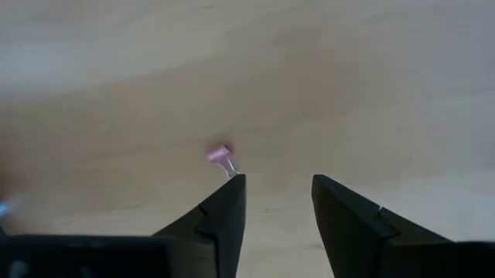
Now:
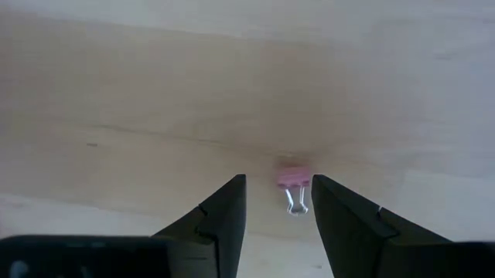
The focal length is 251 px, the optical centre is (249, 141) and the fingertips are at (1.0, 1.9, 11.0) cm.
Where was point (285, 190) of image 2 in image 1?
[217, 163]
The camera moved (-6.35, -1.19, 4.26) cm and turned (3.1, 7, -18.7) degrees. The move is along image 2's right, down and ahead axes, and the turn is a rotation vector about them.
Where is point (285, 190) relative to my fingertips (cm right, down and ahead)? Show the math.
Match in image 1: (217, 163)
Lens distortion: small
With the camera's turn undone = (217, 163) rotated by (-3.1, -7, 18.7) degrees = (178, 160)
Shift in x = 178 - 285 = -107 px
Pixels from centre = 178 - 249 = -71 px
Depth = (focal length · move right - pixels from centre · move ahead) / shift = (251 · (-6.35) - (-71) · 4.26) / (-107) = (-1593.85 - (-302.46)) / (-107) = -1291.39 / (-107) = 12.1 cm
Right of the camera = (x - centre x) · depth / focal length = (285 - 249) · 12.1 / 251 = 1.7 cm
Down from the camera = (y - centre y) · depth / focal length = (190 - 141) · 12.1 / 251 = 2.4 cm
Offset = (right, down, depth) - fingertips = (1.7, 2.4, 12.1) - (1.0, 1.9, 11.0) = (0.7, 0.5, 1.1) cm
Between the fingers? maybe
